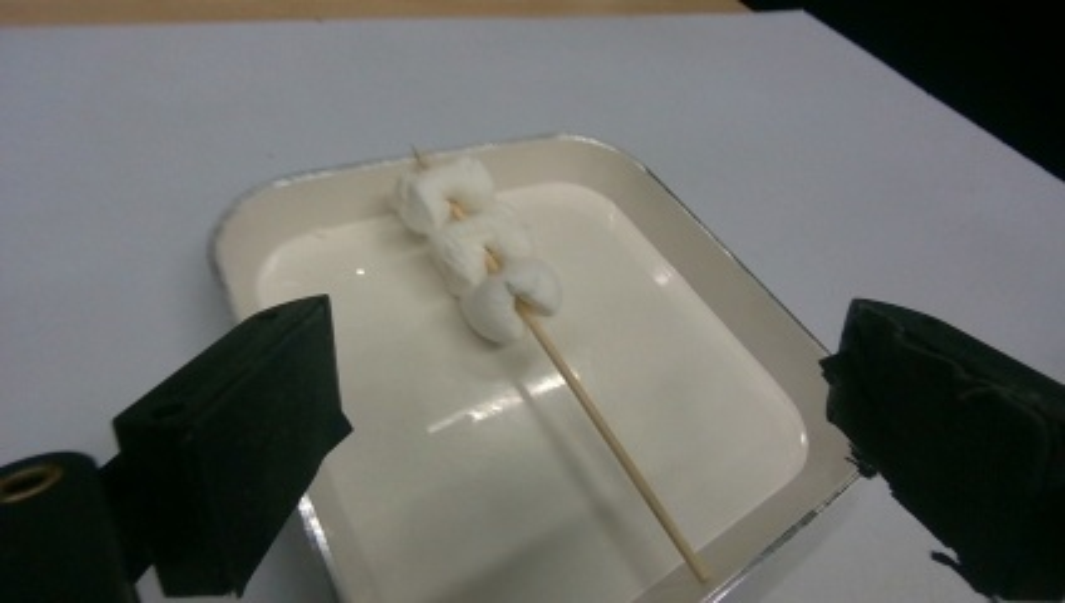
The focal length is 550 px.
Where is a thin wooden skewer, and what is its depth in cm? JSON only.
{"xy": [493, 265], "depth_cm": 16.4}
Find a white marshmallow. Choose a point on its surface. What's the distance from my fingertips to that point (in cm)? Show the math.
Where the fingertips would meet: pixel (578, 338), depth ≈ 11.4 cm
White marshmallow: pixel (526, 280), depth ≈ 15.6 cm
Forward = object depth − fingertip depth = 15.6 − 11.4 = 4.2 cm
Right of the fingertips ≈ -1.1 cm
Down from the fingertips ≈ -1.4 cm
Total distance = √(forward² + right² + down²) = √(4.2² + (-1.1)² + (-1.4)²) = 4.6 cm
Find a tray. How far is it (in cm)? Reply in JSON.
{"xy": [470, 506], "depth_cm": 13.2}
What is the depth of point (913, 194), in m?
0.292
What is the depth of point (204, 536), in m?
0.061
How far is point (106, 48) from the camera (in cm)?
21.1
